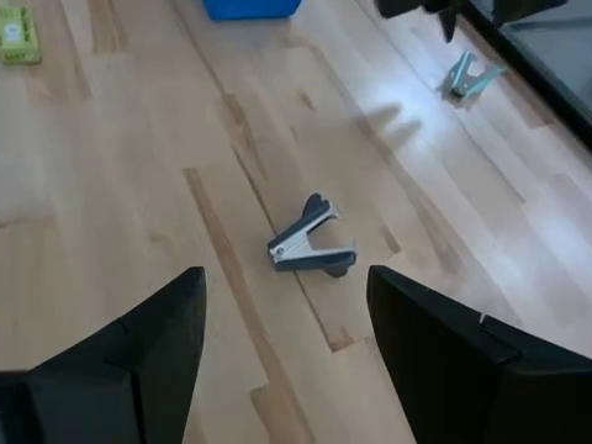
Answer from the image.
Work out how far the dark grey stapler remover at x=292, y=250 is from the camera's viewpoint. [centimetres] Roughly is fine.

26

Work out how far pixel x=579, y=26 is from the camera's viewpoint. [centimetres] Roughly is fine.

256

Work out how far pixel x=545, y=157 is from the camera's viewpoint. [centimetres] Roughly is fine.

42

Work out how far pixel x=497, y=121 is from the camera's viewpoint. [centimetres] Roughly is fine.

42

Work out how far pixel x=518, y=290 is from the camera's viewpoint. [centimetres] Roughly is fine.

32

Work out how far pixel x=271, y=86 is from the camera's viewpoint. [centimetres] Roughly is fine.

35

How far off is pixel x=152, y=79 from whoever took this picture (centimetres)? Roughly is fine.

32

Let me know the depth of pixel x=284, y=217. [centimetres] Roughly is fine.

29

